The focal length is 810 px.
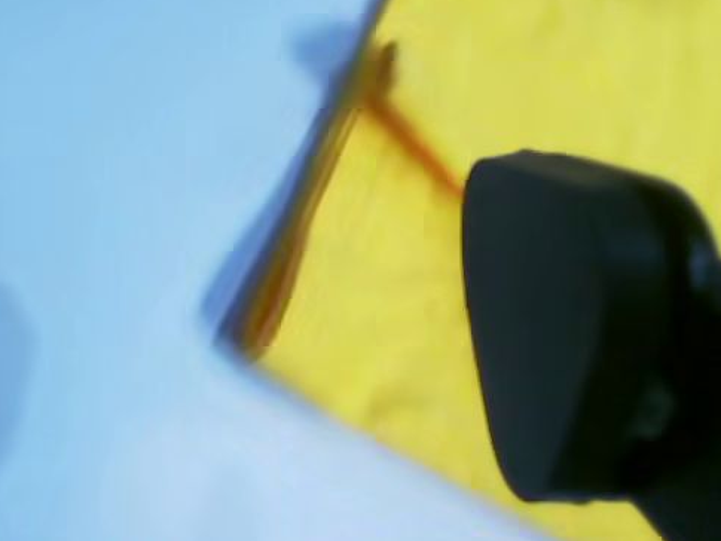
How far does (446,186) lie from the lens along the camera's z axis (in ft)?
0.850

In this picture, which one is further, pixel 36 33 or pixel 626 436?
pixel 36 33

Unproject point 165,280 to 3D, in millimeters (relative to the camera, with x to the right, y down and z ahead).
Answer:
(-51, 3, 207)

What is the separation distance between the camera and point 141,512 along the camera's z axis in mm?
192

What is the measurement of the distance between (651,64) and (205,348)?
8.08 inches

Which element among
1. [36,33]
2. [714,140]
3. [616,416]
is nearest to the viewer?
[616,416]

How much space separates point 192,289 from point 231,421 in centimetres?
3.6

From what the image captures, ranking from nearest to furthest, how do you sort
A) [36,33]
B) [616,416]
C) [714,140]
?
[616,416] < [36,33] < [714,140]

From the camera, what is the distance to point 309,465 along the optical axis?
217 millimetres

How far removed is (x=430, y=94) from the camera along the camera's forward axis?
26.3 centimetres

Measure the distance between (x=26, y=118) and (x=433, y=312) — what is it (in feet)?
0.422

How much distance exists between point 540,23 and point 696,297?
239 millimetres

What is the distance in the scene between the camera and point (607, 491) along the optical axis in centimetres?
8.3

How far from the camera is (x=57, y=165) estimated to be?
0.198 meters

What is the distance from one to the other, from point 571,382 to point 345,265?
0.159 metres

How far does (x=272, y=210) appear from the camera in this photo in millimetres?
227

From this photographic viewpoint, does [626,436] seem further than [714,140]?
No

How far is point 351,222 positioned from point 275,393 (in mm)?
55

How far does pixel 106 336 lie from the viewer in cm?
19.7

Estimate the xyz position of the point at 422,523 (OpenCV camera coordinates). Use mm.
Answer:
(15, 68, 231)

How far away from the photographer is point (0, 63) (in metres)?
0.197

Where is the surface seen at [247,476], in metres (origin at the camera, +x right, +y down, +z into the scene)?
(-0.030, 0.052, 0.208)
